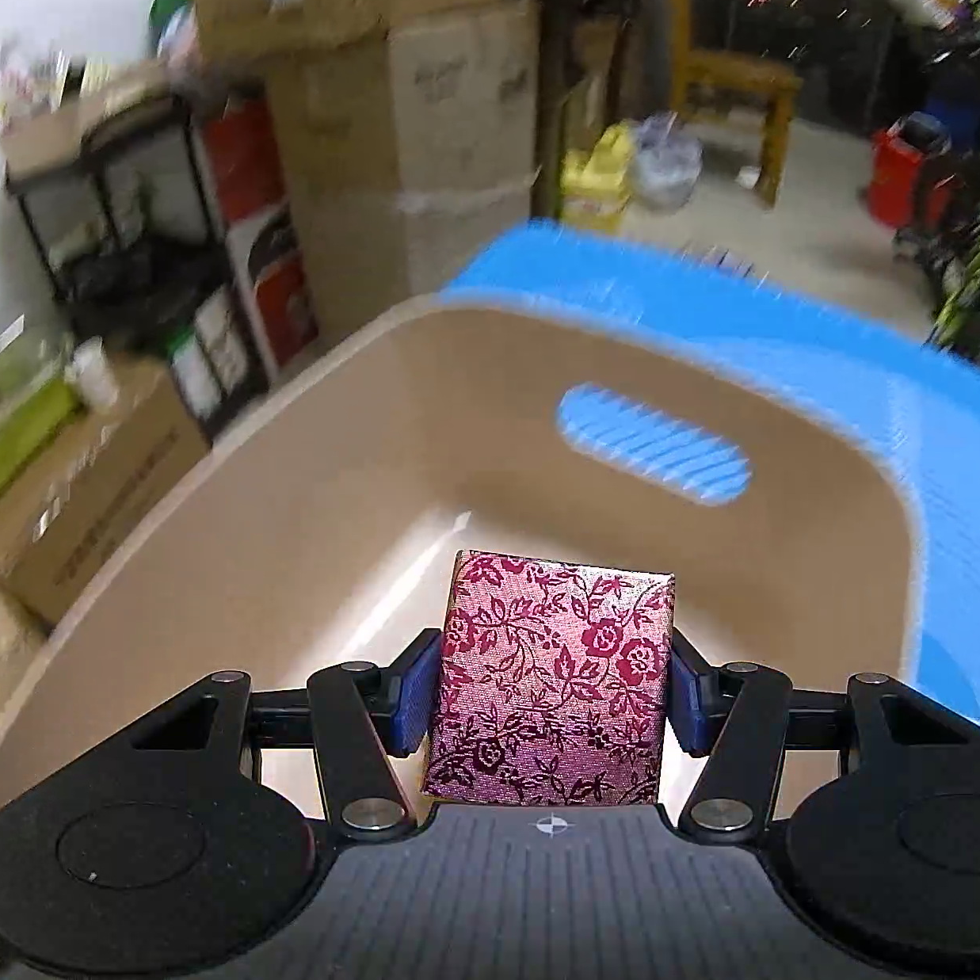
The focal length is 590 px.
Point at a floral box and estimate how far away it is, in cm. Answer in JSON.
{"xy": [556, 656], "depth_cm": 11.9}
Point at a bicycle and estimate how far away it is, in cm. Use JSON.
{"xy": [974, 248], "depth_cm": 64.7}
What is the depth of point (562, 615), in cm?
12.3
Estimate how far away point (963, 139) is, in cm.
124.1
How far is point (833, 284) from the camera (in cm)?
130.4
